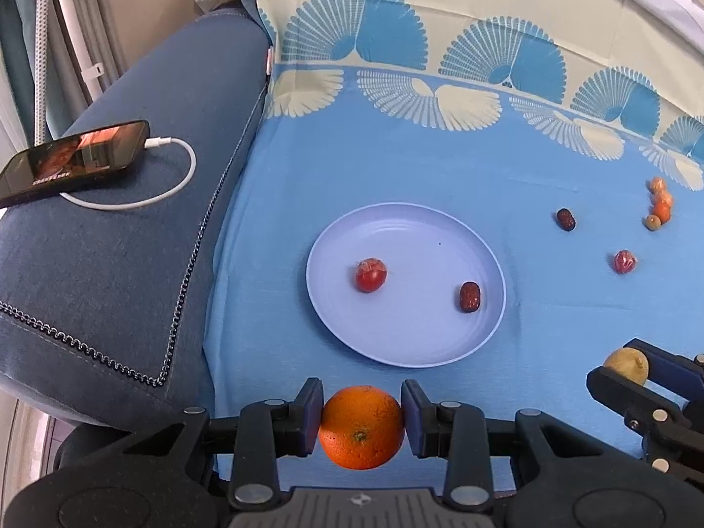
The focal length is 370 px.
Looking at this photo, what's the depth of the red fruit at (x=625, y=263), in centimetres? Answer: approx. 40.3 cm
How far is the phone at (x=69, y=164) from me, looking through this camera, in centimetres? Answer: approx. 21.8 cm
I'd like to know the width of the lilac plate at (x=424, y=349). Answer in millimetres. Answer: approx. 204 mm
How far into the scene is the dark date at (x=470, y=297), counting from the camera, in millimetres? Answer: approx. 360 mm
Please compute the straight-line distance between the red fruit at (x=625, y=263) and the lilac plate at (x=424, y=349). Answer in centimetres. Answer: approx. 31.6 cm
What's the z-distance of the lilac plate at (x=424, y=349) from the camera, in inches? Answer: approx. 13.5 in
